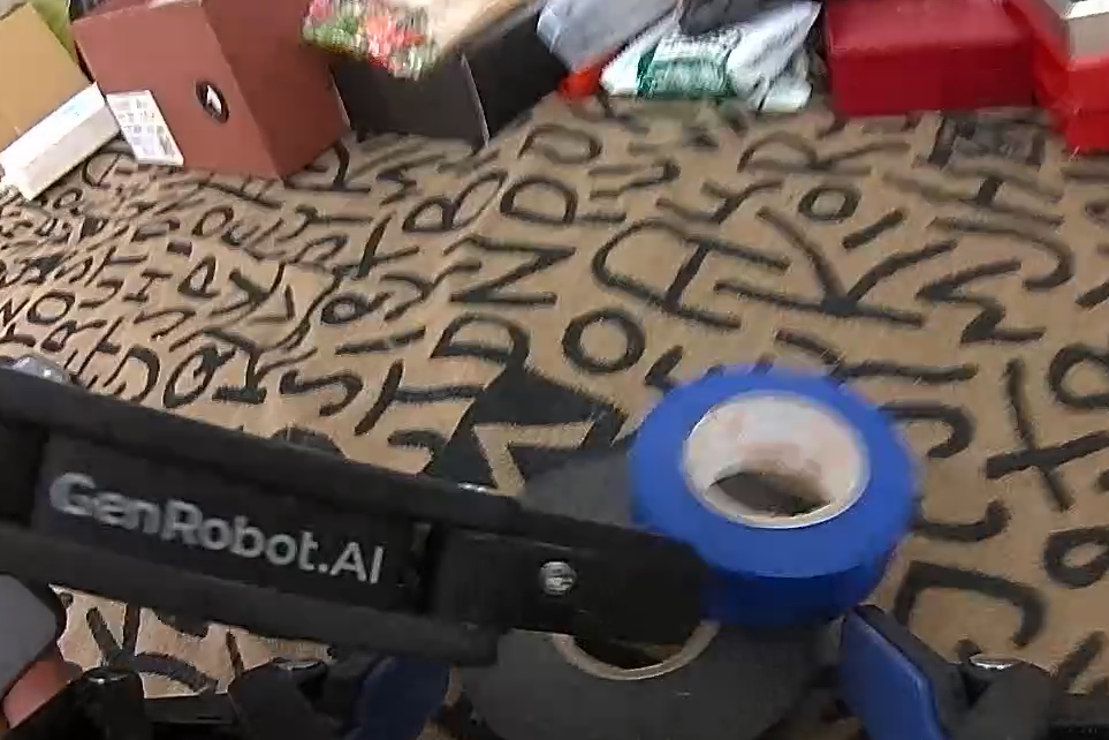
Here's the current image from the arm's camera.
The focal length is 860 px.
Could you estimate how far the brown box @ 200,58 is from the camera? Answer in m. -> 0.351 metres
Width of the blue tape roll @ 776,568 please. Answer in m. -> 0.056 metres
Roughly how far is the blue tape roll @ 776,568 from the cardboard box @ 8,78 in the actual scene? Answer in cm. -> 92.7 centimetres
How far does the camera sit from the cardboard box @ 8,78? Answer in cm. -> 65.5 centimetres
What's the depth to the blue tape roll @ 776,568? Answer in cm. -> 15.4 centimetres
